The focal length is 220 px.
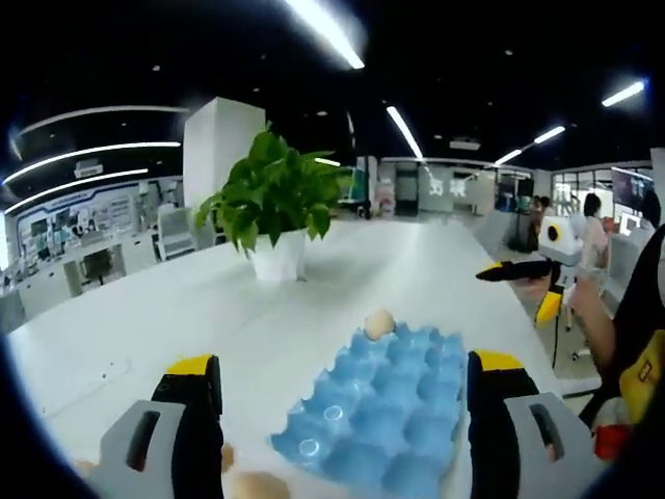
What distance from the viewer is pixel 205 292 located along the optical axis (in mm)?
464

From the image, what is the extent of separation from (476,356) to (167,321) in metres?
0.484

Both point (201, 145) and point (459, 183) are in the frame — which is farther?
point (459, 183)

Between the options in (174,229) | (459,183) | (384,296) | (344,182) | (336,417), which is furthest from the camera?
(459,183)

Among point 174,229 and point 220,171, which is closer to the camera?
point 174,229

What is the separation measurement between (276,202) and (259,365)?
0.289 metres

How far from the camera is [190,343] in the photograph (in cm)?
27.8

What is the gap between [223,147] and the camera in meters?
2.550

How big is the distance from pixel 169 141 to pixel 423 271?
526.5 centimetres

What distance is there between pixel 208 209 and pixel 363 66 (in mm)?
2533

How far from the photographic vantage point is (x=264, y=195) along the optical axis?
385 millimetres

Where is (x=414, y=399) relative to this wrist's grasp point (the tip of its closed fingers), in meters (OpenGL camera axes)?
(0.070, -0.083, -0.036)

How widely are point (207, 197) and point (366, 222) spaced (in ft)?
8.014

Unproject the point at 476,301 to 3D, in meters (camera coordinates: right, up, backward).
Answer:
(0.290, -0.103, -0.397)

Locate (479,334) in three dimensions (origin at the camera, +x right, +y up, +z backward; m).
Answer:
(0.231, -0.134, -0.295)

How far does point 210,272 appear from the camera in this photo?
59.5 cm

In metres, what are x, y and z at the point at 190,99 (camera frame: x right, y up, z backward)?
(-2.339, 2.407, -2.194)

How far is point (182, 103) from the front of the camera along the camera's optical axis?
220.2 cm

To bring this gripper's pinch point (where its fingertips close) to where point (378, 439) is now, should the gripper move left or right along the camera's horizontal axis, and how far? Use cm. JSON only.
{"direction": "right", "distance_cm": 3.4}

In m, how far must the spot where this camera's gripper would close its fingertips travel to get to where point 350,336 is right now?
0.218

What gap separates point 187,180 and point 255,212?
139.62 inches

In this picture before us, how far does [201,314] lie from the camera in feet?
1.204

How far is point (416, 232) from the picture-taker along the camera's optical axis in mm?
1182

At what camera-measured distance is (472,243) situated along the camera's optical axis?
2.981ft

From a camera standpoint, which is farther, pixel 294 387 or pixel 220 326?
pixel 220 326

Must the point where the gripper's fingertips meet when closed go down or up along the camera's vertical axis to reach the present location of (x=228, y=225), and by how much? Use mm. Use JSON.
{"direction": "up", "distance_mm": 110}

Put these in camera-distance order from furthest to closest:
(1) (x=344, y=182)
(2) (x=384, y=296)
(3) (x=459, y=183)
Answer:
(3) (x=459, y=183)
(1) (x=344, y=182)
(2) (x=384, y=296)
